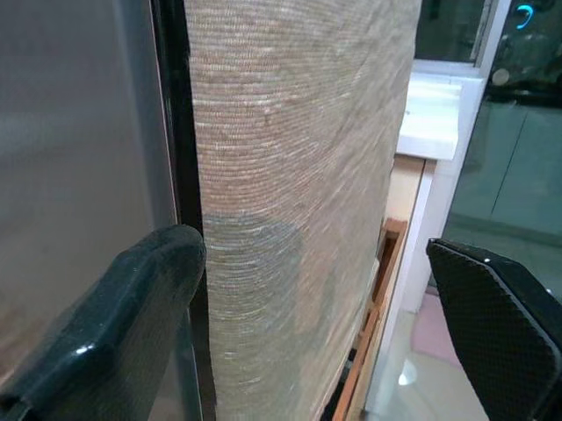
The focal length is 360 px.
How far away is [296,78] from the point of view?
0.380 feet

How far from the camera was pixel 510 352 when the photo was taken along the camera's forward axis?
0.220 ft

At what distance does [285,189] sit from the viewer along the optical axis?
5.13 inches

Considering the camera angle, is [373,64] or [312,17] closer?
[312,17]

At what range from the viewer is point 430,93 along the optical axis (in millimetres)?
1002

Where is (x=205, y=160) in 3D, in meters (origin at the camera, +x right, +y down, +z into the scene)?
(-0.024, -0.017, 0.112)

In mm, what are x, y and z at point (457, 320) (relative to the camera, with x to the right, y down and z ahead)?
(42, 26, 85)

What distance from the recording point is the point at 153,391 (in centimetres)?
7.3

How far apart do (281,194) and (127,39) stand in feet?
0.220

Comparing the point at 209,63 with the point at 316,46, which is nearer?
the point at 209,63

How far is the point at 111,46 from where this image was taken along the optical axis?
0.337 ft

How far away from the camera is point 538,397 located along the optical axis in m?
0.061

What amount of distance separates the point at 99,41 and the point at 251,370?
0.460 ft

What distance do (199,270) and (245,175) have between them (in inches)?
1.31

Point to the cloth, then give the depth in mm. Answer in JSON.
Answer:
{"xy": [299, 175], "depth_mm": 135}

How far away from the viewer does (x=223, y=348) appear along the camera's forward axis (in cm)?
15.1

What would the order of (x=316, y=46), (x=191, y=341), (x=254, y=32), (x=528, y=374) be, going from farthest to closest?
(x=191, y=341) > (x=316, y=46) > (x=254, y=32) > (x=528, y=374)
